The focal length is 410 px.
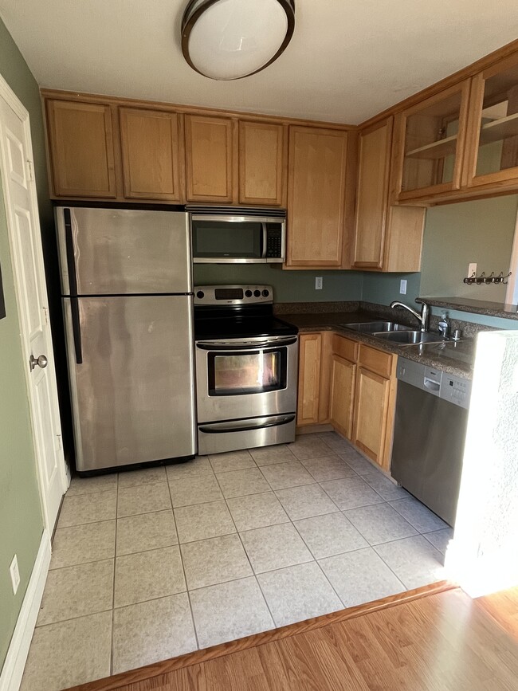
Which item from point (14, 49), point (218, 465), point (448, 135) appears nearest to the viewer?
point (14, 49)

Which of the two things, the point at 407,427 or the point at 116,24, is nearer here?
the point at 116,24

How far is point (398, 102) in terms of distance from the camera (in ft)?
8.76

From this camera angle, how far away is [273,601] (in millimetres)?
1703

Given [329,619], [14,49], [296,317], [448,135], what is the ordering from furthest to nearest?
[296,317] > [448,135] > [14,49] > [329,619]

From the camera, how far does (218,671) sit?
1402mm

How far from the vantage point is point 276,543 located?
80.7 inches

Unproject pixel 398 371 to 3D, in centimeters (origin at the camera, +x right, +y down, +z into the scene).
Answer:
(82, 15, 240)

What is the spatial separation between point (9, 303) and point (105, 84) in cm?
162

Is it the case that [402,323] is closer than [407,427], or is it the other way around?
[407,427]

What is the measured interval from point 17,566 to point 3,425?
51 centimetres

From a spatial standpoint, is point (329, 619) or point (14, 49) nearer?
point (329, 619)

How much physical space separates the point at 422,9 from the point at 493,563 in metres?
2.35

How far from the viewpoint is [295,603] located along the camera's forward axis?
169 centimetres

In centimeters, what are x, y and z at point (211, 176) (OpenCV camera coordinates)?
(-34, -120, 291)

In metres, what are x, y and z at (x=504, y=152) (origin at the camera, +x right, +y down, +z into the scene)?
(1.21, -0.95, 2.02)

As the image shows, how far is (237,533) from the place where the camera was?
212 centimetres

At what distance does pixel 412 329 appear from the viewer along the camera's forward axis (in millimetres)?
2986

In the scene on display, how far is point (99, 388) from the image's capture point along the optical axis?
2.51 meters

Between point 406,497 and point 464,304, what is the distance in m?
1.29

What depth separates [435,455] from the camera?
214 centimetres

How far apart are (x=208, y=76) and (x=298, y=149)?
1157 mm

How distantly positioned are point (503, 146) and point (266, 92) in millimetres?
1392
